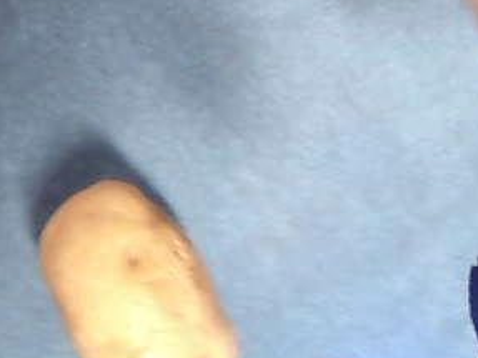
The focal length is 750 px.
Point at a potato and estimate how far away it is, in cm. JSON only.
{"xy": [139, 298], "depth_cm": 26.1}
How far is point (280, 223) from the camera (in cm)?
33.0
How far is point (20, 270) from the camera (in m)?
0.306
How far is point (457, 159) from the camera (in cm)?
35.1
